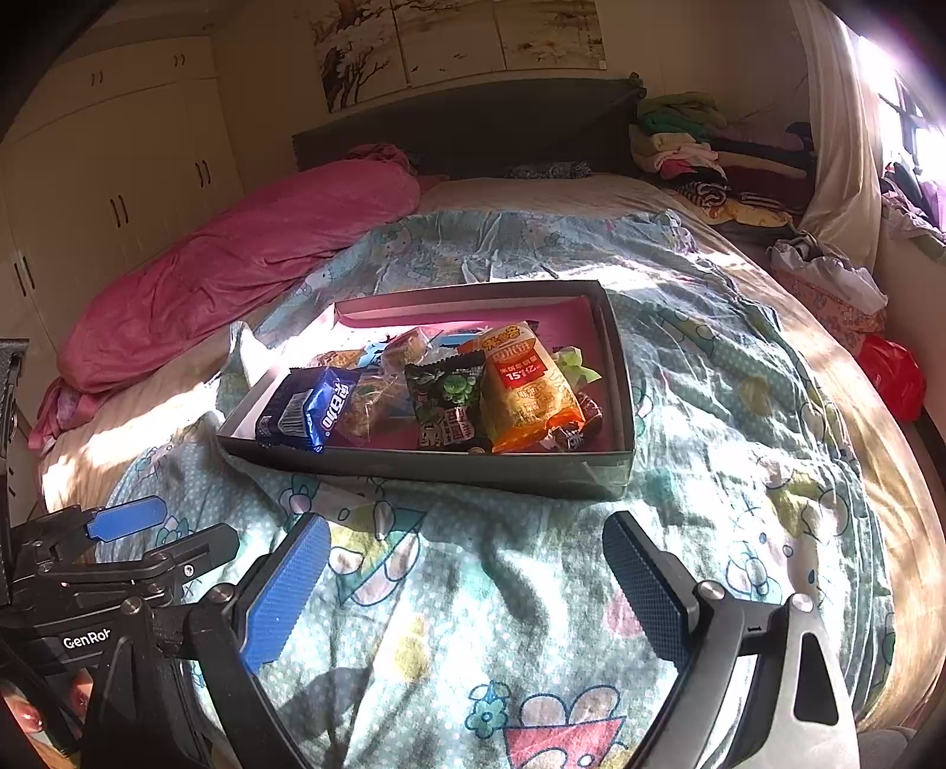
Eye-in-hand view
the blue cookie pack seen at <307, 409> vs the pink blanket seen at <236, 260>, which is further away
The pink blanket.
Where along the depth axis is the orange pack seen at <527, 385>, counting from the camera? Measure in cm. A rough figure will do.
19 cm.
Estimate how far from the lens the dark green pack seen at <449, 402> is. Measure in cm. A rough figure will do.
21 cm.
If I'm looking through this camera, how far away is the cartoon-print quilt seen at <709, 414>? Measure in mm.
226 mm.
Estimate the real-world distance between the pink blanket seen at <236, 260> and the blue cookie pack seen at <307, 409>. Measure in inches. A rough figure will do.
24 in.
